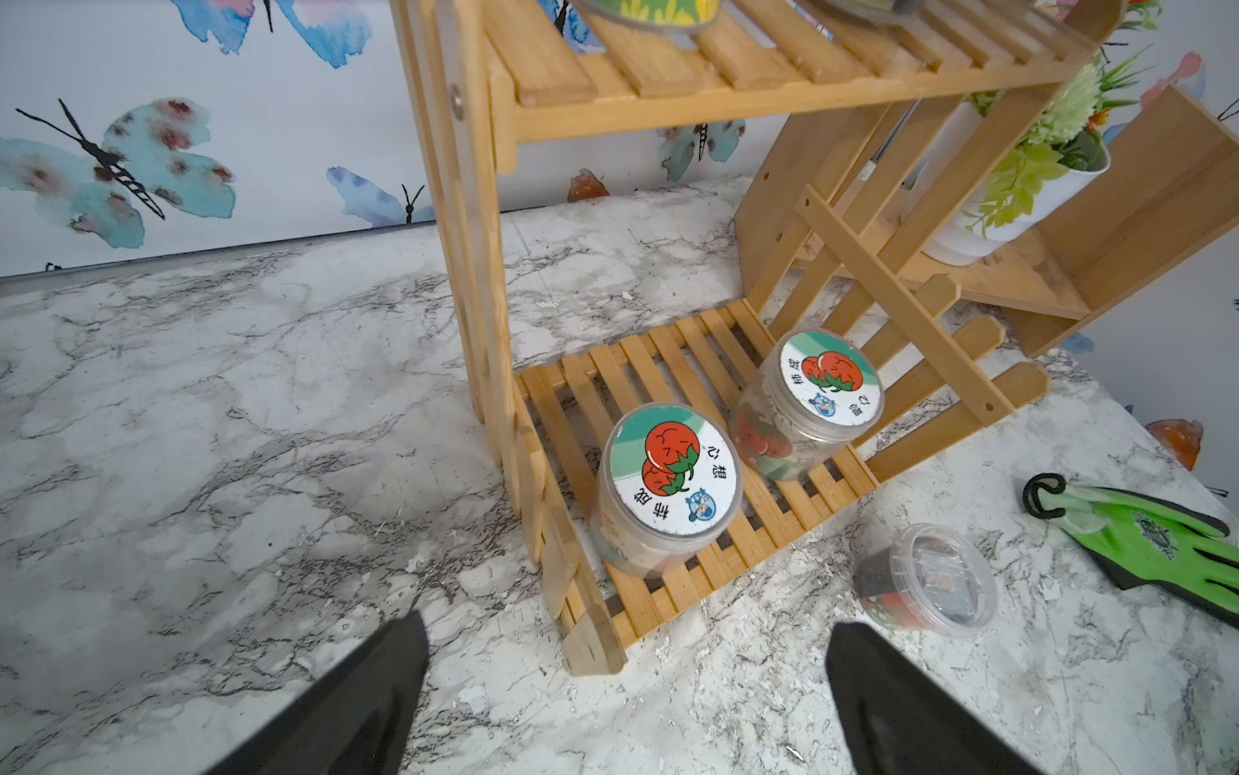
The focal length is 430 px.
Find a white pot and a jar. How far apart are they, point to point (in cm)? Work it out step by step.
White pot: pixel (957, 246), depth ~ 42.8 cm
Jar: pixel (668, 472), depth ~ 24.6 cm
Difference across the image ~ 35.2 cm
Depth difference = 42.8 - 24.6 = 18.2 cm
Straight-line distance = sqrt(difference across the image**2 + depth difference**2) = sqrt(35.2**2 + 18.2**2) = 39.6 cm
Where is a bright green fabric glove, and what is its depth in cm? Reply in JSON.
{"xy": [1112, 520], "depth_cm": 40.8}
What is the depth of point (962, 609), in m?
0.293
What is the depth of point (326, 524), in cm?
29.7
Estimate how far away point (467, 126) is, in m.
0.098
